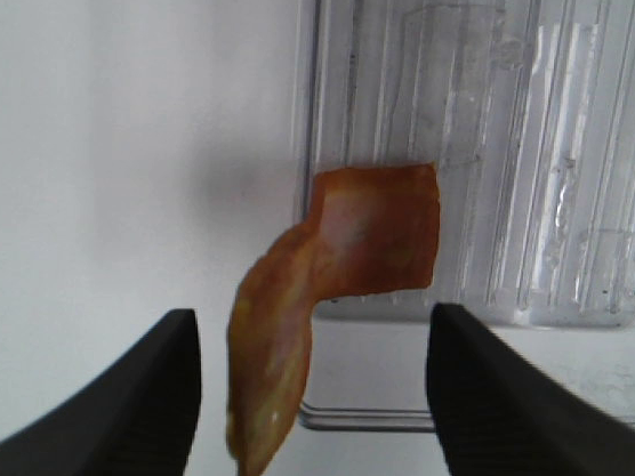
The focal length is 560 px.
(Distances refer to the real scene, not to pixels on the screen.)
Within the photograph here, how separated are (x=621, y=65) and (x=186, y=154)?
0.467 ft

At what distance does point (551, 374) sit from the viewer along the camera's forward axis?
21.2 centimetres

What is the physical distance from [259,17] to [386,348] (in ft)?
0.393

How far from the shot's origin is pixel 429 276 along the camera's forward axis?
19.0cm

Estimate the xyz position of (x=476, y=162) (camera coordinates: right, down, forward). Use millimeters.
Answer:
(53, -25, 186)

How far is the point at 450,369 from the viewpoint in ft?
0.350

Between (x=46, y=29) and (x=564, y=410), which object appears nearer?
(x=564, y=410)

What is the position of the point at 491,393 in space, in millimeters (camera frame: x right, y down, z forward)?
(26, 23, 88)

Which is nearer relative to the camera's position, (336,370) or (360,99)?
(360,99)

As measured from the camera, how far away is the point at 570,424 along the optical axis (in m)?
0.077

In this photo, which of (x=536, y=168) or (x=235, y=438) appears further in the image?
(x=536, y=168)

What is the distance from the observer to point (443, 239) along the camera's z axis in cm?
19.3

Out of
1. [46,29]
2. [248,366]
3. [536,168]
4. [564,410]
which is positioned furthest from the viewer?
[536,168]

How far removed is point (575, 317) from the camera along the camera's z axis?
0.674 ft

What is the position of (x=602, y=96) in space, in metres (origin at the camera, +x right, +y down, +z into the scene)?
(0.092, -0.046, 0.183)

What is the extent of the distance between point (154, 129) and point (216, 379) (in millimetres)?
89

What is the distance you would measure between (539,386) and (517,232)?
0.115 m

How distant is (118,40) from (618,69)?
6.20 inches

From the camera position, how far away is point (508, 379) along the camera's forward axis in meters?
0.089

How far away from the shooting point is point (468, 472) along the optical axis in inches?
3.98

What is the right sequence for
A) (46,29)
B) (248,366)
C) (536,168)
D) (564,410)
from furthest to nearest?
1. (536,168)
2. (46,29)
3. (248,366)
4. (564,410)

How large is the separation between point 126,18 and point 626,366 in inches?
8.26

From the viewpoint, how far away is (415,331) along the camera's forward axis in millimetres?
203
